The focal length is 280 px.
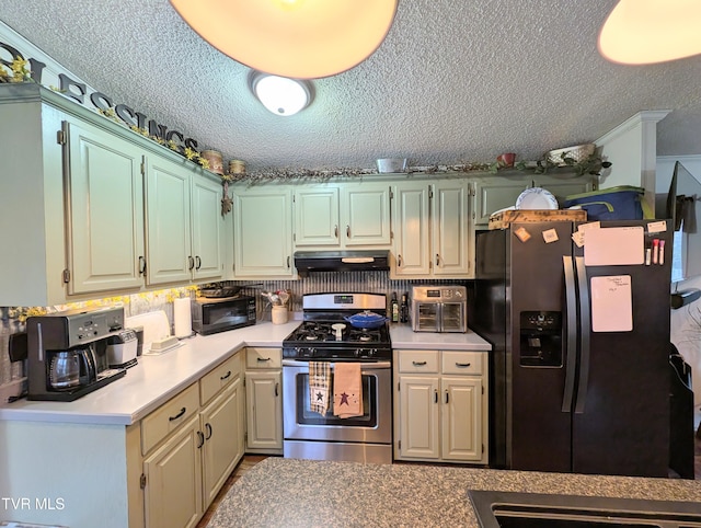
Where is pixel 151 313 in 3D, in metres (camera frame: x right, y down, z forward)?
(-1.35, 0.34, 1.92)

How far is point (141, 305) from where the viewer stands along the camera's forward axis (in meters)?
1.95

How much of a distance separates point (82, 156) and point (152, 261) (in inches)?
24.5

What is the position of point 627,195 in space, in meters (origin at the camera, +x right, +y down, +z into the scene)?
(1.70, -0.42, 1.73)

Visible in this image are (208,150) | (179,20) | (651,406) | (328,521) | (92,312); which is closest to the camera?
(328,521)

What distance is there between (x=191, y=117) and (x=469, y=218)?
2.14 metres

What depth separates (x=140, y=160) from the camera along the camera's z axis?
1.58 m

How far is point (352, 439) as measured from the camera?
6.57 ft

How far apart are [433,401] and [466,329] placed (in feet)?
2.04

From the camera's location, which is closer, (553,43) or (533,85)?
(553,43)

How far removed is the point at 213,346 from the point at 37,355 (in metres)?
0.84

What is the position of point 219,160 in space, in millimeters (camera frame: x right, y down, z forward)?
(-1072, -848, 2309)

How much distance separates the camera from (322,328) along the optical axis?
2.39m

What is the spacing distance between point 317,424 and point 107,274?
5.21ft

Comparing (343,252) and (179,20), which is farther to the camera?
(343,252)

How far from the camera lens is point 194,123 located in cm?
179

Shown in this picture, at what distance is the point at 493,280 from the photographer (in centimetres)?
197

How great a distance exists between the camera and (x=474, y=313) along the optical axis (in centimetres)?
238

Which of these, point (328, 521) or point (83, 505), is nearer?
point (328, 521)

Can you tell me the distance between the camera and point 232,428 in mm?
1922

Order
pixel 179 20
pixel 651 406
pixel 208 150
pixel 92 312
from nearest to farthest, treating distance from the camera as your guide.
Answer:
pixel 179 20 < pixel 92 312 < pixel 651 406 < pixel 208 150

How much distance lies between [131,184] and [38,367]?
0.95 metres

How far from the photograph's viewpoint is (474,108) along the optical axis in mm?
1629
